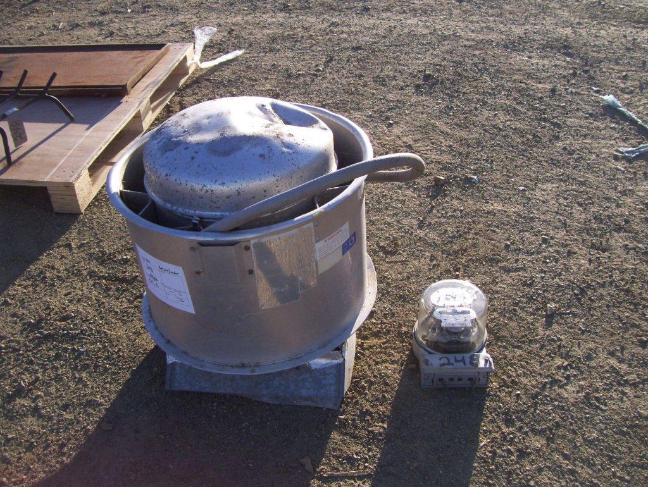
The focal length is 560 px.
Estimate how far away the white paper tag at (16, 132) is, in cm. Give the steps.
Endpoints: (13, 117), (21, 145)
Actual span ≈ 17.9 cm
Span in pixels = √((21 − 13)² + (145 − 117)²) = 29 px
Distance = focal length × actual span / span in pixels = 560 × 17.9 / 29 = 345.7 cm
